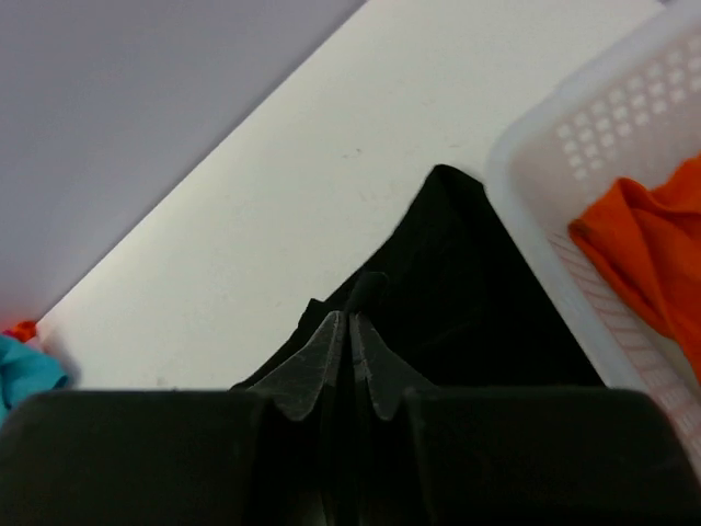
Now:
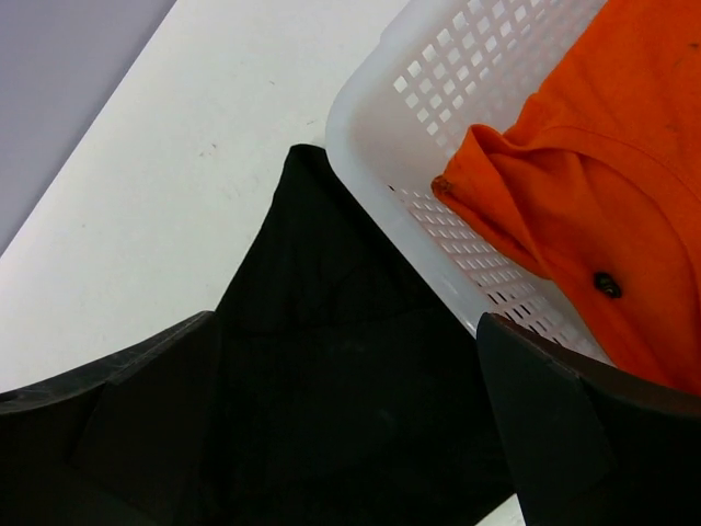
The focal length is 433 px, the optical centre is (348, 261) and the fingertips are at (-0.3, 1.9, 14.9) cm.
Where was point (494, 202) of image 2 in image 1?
[629, 254]
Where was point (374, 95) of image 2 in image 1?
[536, 137]
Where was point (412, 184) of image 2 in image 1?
[550, 221]
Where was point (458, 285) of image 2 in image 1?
[590, 321]
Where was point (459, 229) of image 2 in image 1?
[589, 271]
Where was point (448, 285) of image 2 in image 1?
[580, 318]
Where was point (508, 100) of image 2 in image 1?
[661, 160]
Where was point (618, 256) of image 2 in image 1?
out of view
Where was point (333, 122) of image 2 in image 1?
[495, 156]
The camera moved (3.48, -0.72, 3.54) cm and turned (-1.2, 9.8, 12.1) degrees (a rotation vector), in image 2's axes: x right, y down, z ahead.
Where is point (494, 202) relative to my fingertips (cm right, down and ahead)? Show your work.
Match in image 1: (629, 254)
Lens distortion: small, but there's too little parallax to triangulate reliably
Estimated depth ≈ 25.2 cm
Right of the camera = (x − centre x) × depth ÷ focal length = (494 − 348) × 25.2 ÷ 433 = 8.5 cm
Down from the camera = (y − centre y) × depth ÷ focal length = (202 − 261) × 25.2 ÷ 433 = -3.4 cm
Offset = (right, down, depth) − fingertips = (8.5, -3.4, 25.2) − (-0.3, 1.9, 14.9) = (8.8, -5.3, 10.3) cm
Between the fingers? no
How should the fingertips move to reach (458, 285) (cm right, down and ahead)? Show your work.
Match in image 1: (590, 321)
Lens distortion: small
Without the rotation = (590, 321) rotated by (1.2, -9.8, -12.1) degrees = (506, 267)
Shift in x = 506 − 458 = 48 px
Pixels from centre = 506 − 348 = 158 px
Depth = (focal length × move right − pixels from centre × move ahead) ÷ shift = (433 × 3.48 − 158 × 3.54) ÷ 48 = (1506.84 − 559.32) ÷ 48 = 947.52 ÷ 48 = 19.7 cm
Right of the camera = (x − centre x) × depth ÷ focal length = (458 − 348) × 19.7 ÷ 433 = 5.0 cm
Down from the camera = (y − centre y) × depth ÷ focal length = (285 − 261) × 19.7 ÷ 433 = 1.1 cm
Offset = (right, down, depth) − fingertips = (5.0, 1.1, 19.7) − (-0.3, 1.9, 14.9) = (5.3, -0.8, 4.8) cm
Between the fingers? no
